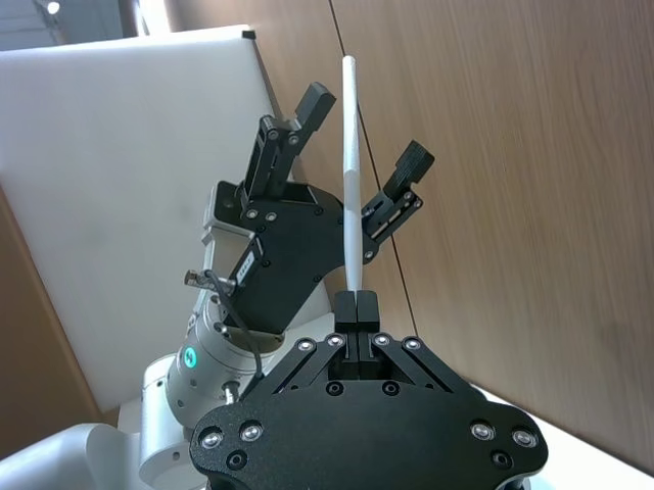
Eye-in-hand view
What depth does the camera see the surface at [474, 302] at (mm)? 500 millimeters.
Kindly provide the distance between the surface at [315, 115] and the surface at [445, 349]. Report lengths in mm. 494 millimeters.
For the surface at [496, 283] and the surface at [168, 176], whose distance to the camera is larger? The surface at [168, 176].
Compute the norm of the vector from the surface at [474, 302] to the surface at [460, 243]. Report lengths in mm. 78 millimeters.
